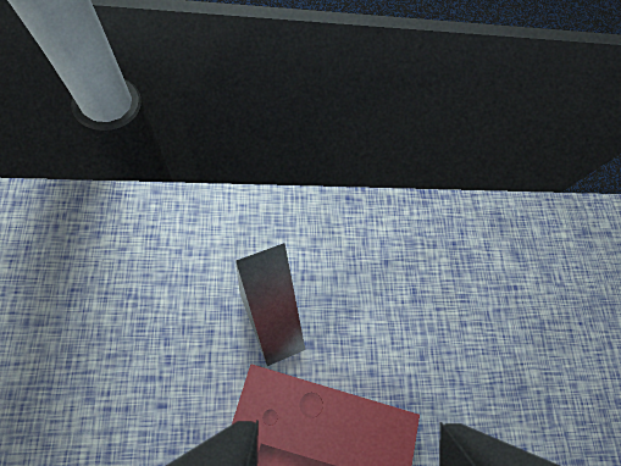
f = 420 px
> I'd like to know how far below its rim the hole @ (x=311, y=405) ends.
0.3 cm.
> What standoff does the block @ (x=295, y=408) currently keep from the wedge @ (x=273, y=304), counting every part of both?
0.5 cm.
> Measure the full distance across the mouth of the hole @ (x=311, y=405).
2.5 cm.
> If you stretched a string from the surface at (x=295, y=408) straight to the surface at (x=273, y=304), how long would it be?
11.2 cm.
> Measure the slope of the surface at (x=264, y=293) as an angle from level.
57 degrees.
